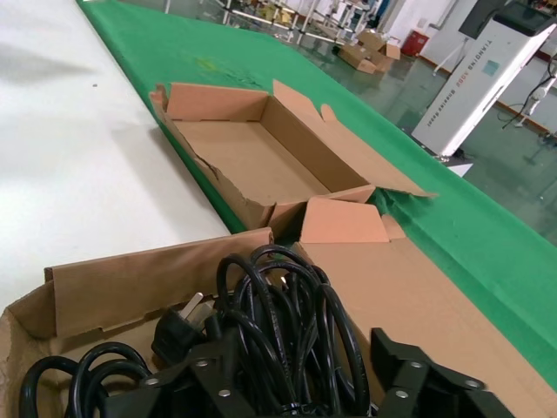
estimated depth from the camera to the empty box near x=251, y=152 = 49.4 centimeters
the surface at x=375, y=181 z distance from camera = 48.1 centimeters
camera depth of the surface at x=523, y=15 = 200.0 centimeters
